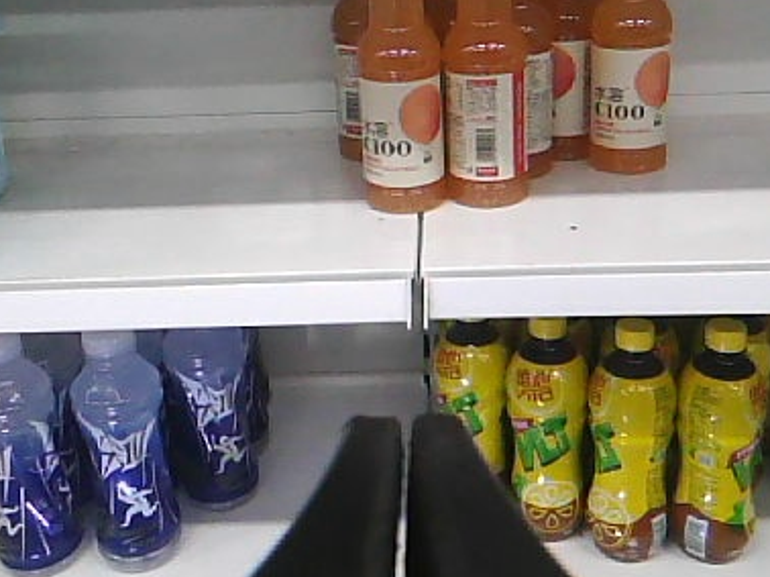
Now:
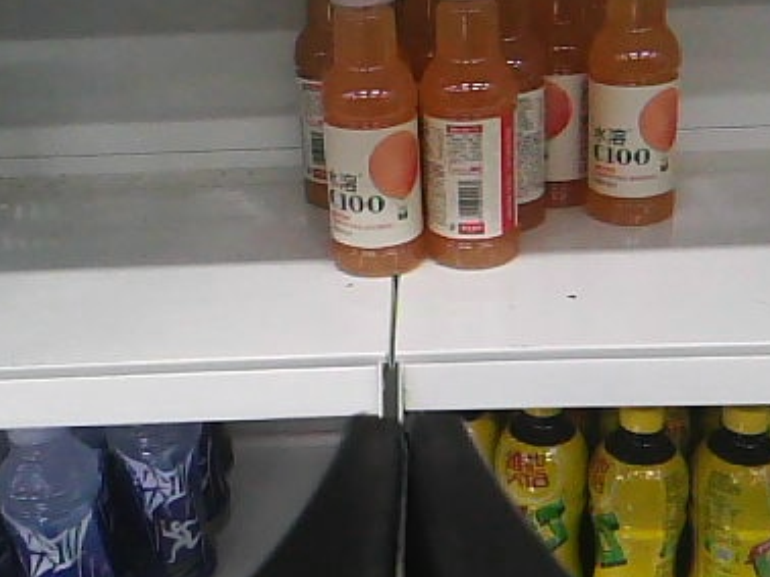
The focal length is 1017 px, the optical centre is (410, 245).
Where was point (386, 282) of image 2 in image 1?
[412, 218]
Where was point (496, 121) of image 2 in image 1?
[508, 76]
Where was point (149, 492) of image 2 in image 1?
[202, 409]
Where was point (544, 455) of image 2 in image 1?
[550, 373]
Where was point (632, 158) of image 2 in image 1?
[629, 113]
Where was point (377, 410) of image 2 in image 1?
[406, 322]
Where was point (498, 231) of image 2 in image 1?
[510, 174]
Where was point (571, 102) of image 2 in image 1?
[575, 65]
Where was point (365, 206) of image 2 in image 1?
[395, 151]
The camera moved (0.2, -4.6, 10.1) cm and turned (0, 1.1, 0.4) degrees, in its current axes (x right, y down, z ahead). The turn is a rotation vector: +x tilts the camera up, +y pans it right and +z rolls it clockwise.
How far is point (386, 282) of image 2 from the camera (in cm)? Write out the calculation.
Same point in image 1: (412, 218)
Lens distortion: small
Corrected for the turn = (412, 218) rotated by (0, -1.1, -0.4) degrees = (392, 218)
Disparity in y = 218 − 282 = -64 px
Pixels from centre = 218 − 245 = -27 px
Depth = (focal length × move down − pixels from centre × move ahead) ÷ disparity = (1017 × (-4.6) − (-27) × 10.1) ÷ (-64) = (-4678.2 − (-272.7)) ÷ (-64) = -4405.5 ÷ (-64) = 68.8 cm
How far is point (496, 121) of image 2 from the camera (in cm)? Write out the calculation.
Same point in image 1: (508, 76)
Lens distortion: small
Corrected for the turn = (508, 76) rotated by (0, -1.1, -0.4) degrees = (487, 76)
Disparity in y = 76 − 121 = -45 px
Pixels from centre = 76 − 245 = -169 px
Depth = (focal length × move down − pixels from centre × move ahead) ÷ disparity = (1017 × (-4.6) − (-169) × 10.1) ÷ (-45) = (-4678.2 − (-1706.9)) ÷ (-45) = -2971.3 ÷ (-45) = 66.0 cm
